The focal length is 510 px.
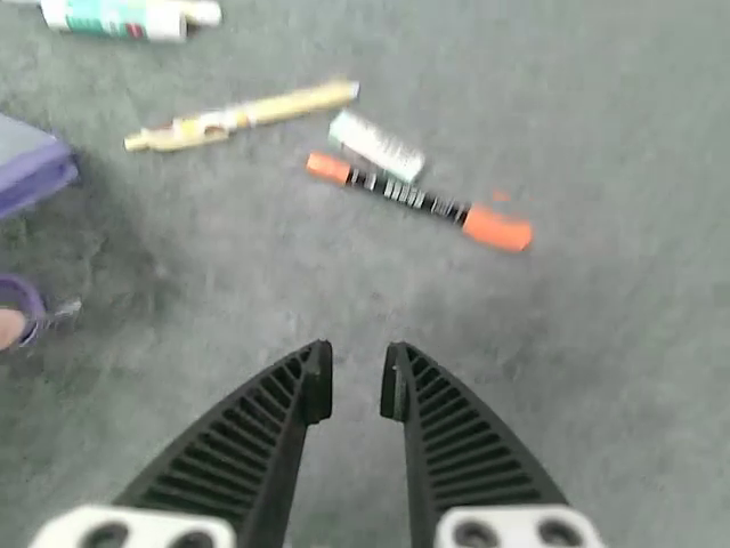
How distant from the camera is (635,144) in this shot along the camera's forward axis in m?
0.34

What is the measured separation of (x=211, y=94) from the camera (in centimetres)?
31.7

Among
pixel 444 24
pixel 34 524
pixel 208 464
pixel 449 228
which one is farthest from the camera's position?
pixel 444 24

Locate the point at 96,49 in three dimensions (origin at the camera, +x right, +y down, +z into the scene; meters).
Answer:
(-0.173, -0.139, 0.319)

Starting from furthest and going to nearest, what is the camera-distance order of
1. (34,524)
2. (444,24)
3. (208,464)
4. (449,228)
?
(444,24)
(449,228)
(34,524)
(208,464)

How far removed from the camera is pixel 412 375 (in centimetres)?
11.5

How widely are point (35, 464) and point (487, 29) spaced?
1.222 ft

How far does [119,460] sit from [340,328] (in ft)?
0.40

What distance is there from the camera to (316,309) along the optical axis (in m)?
0.28

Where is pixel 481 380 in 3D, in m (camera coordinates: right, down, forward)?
(0.057, 0.057, 0.276)

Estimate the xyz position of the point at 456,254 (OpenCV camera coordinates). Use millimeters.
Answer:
(47, -12, 299)

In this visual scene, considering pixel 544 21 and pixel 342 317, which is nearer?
pixel 342 317

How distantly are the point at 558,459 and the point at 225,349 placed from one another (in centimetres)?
18.1

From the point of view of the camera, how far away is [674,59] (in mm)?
370

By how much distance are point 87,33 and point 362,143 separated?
0.19m

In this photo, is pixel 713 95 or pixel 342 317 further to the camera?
pixel 713 95

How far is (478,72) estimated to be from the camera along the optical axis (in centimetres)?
34.6

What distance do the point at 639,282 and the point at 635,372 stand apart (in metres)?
0.05

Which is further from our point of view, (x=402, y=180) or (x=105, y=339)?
(x=402, y=180)

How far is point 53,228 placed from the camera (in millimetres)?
277

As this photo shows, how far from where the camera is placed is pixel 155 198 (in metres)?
0.29

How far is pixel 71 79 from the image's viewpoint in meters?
0.31

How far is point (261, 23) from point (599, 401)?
1.022ft
